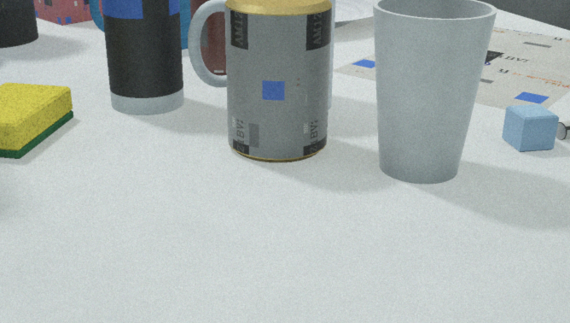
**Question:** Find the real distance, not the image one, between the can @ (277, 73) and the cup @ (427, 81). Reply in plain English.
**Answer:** Roughly 9.9 cm.

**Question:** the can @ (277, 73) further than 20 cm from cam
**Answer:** yep

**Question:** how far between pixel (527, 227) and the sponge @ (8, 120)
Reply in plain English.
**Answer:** About 35.4 cm, straight-line.

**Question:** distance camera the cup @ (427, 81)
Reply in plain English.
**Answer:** Around 42.9 cm.

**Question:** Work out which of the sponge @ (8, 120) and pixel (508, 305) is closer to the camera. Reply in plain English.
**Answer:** Pretty sure it's pixel (508, 305).

